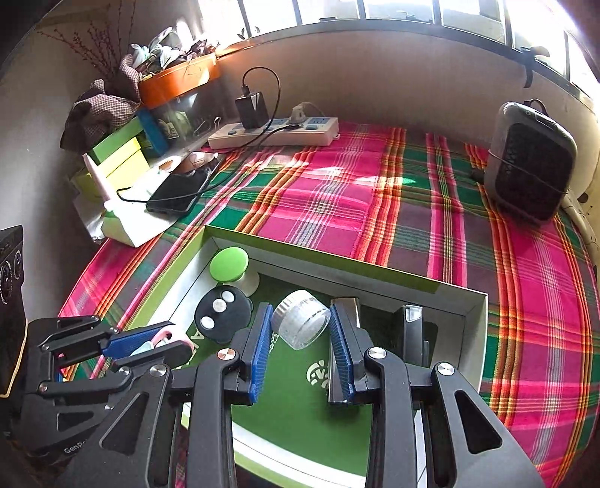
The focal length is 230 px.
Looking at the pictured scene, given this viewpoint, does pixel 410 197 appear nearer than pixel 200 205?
Yes

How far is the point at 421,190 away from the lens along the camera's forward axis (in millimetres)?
237

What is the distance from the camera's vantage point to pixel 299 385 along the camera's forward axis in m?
0.138

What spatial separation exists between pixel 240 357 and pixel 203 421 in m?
0.033

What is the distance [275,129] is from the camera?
0.362 m

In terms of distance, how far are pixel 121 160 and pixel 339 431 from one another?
1.997ft

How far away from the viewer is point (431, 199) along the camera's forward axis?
0.226m

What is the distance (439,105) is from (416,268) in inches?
13.54

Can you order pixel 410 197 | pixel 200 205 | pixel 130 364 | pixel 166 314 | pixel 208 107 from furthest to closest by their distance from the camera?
pixel 208 107 → pixel 200 205 → pixel 410 197 → pixel 166 314 → pixel 130 364

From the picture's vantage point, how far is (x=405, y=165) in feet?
0.906

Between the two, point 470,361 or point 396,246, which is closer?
point 470,361

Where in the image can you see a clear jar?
(302, 323)

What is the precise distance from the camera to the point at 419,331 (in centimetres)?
12.0

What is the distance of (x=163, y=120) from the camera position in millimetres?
455

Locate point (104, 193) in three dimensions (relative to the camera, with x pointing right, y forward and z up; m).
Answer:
(-0.395, 0.336, 0.118)

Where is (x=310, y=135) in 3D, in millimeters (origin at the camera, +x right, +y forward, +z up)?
(19, 333, 184)

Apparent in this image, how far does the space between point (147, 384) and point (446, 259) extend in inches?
8.84

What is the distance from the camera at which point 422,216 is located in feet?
0.701
